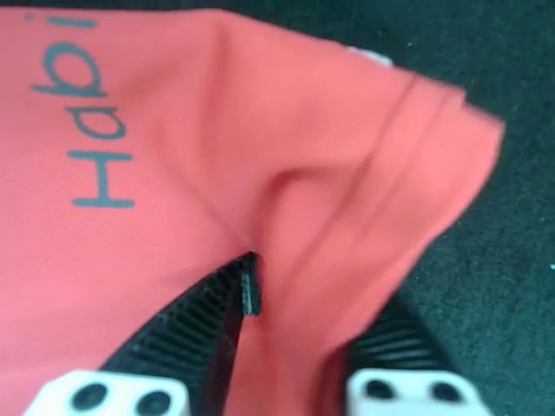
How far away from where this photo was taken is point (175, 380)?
0.082 metres

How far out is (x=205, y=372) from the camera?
85 millimetres

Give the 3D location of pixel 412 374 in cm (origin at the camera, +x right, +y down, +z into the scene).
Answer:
(2.8, 3.5, 8.0)

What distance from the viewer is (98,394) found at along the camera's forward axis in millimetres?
77

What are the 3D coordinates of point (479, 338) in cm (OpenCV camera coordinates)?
(7.2, 4.8, 13.8)

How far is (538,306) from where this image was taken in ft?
0.433

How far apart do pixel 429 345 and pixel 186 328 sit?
0.186ft

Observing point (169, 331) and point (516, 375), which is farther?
point (516, 375)

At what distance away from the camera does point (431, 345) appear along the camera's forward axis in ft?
0.292

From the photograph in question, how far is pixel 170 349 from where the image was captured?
9.0 centimetres

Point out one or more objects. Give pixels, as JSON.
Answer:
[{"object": "red shirt", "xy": [174, 130]}]

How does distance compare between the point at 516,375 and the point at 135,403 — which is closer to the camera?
the point at 135,403

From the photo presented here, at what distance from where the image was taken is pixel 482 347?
13.9 cm

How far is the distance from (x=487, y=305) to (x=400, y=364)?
68mm

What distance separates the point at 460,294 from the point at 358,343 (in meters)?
0.062

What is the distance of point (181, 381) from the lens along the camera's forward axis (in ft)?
0.269
